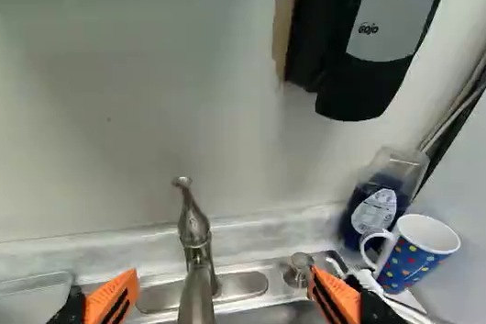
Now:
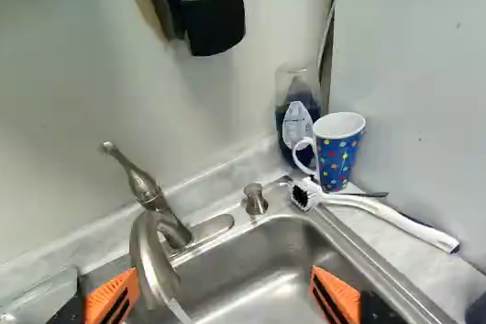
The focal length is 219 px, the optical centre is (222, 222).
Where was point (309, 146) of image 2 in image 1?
[381, 238]
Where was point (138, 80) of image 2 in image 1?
[232, 108]
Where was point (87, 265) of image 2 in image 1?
[85, 275]
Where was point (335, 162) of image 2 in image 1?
[407, 268]
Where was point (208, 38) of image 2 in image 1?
[348, 101]
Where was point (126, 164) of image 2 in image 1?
[188, 202]
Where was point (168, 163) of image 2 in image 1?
[219, 200]
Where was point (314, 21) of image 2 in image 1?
[433, 114]
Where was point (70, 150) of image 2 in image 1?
[123, 155]
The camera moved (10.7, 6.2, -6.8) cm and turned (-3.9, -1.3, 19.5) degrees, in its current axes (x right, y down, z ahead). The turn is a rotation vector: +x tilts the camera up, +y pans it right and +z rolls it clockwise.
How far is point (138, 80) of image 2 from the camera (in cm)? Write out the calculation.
Same point in image 1: (232, 108)
Lens distortion: small
With the camera's turn undone = (232, 108) rotated by (3.9, 1.3, -19.5) degrees = (195, 91)
Parallax in x = 195 - 138 = 57 px
Pixels from centre = 195 - 222 = -27 px
Depth = (focal length · move right - pixels from centre · move ahead) / parallax = (219 · 10.7 - (-27) · (-6.8)) / 57 = (2343.3 - 183.6) / 57 = 2159.7 / 57 = 37.9 cm
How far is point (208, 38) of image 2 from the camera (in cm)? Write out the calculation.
Same point in image 1: (348, 101)
Lens distortion: small
With the camera's turn undone = (348, 101) rotated by (3.9, 1.3, -19.5) degrees = (307, 41)
Parallax in x = 307 - 208 = 99 px
Pixels from centre = 307 - 222 = 85 px
Depth = (focal length · move right - pixels from centre · move ahead) / parallax = (219 · 10.7 - 85 · (-6.8)) / 99 = (2343.3 - (-578)) / 99 = 2921.3 / 99 = 29.5 cm
